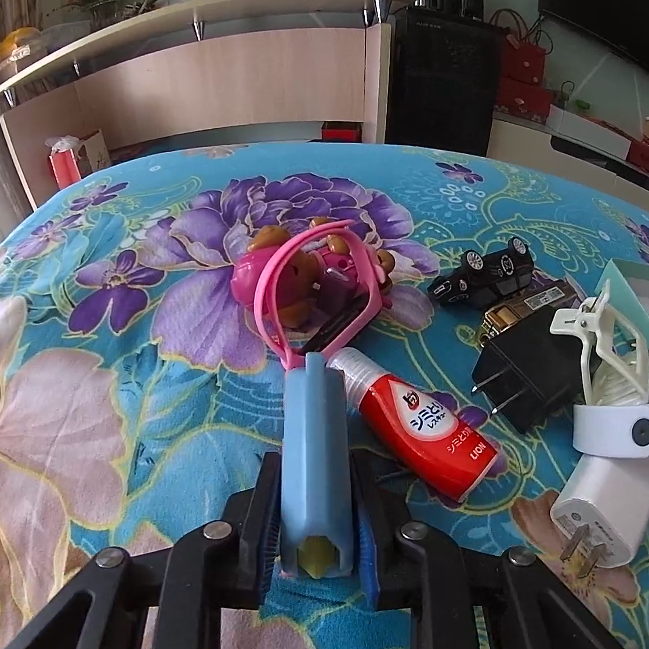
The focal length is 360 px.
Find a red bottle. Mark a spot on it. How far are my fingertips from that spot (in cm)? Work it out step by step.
Where the fingertips would meet: pixel (310, 462), depth ≈ 13.1 cm
Red bottle: pixel (438, 446), depth ≈ 11.2 cm
Ahead = object depth - fingertip depth = 11.2 - 13.1 = -1.9 cm
Right of the fingertips ≈ 4.3 cm
Down from the fingertips ≈ -0.9 cm
Distance = √(ahead² + right² + down²) = √((-1.9)² + 4.3² + (-0.9)²) = 4.8 cm
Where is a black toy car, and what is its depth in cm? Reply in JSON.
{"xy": [496, 275], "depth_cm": 16.1}
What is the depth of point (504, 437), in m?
0.13
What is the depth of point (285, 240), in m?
0.16
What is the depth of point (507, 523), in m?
0.11
